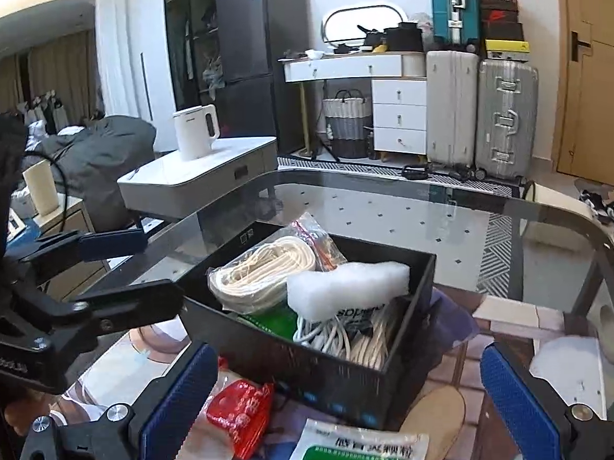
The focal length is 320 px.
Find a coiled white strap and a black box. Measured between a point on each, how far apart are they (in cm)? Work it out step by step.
Coiled white strap: pixel (251, 284), depth ≈ 23.2 cm
Black box: pixel (333, 385), depth ≈ 18.2 cm
Gap in the image plane ≈ 8.5 cm
Depth gap = 23.2 − 18.2 = 5.0 cm
Total distance = √(gap in the image plane² + depth gap²) = √(8.5² + 5.0²) = 9.9 cm
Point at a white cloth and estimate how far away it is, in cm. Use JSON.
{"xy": [121, 98], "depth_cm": 249.2}
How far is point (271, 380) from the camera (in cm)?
21.5
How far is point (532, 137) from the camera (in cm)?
150.6
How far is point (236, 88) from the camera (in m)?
2.14
